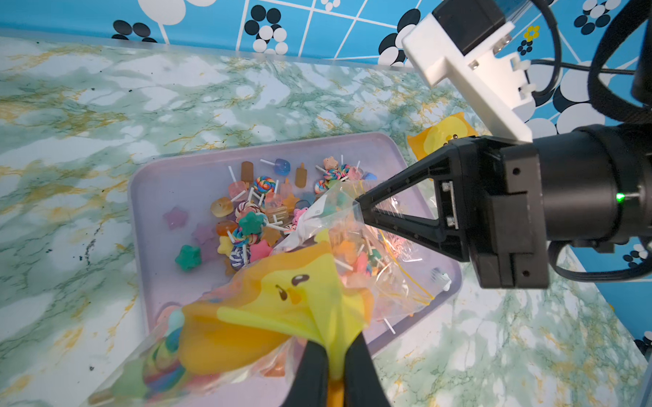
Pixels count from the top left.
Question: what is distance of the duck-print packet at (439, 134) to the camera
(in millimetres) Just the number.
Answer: 377

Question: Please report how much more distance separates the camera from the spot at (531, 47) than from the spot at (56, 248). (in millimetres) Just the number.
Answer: 345

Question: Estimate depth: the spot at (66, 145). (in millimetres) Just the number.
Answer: 257

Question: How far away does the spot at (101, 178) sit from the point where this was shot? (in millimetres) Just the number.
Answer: 258

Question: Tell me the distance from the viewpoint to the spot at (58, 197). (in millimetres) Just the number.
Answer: 239

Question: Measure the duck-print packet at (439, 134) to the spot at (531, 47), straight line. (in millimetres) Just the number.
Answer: 464

